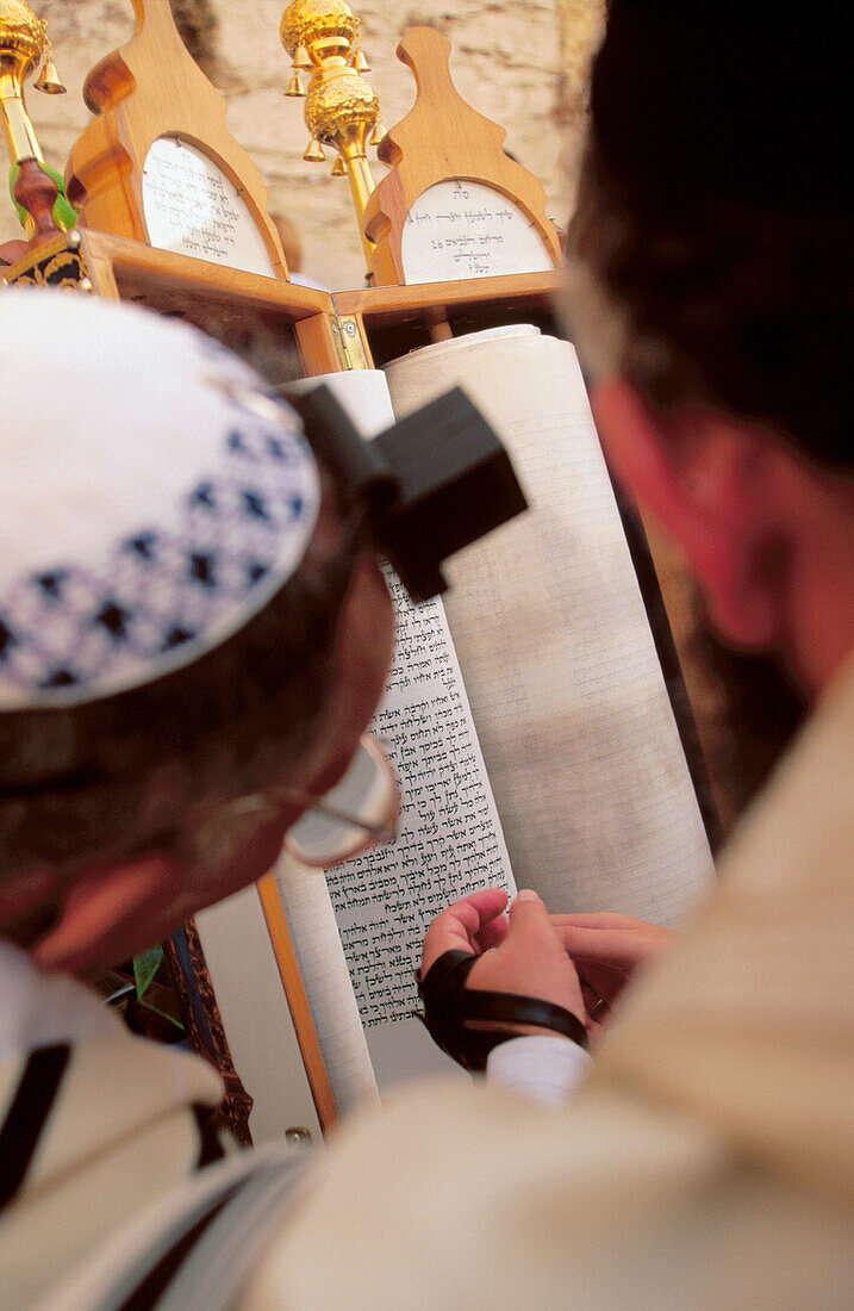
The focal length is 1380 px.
depth of the eyeglasses
Give it in millimeters. No need to be exact. Just the number.
733
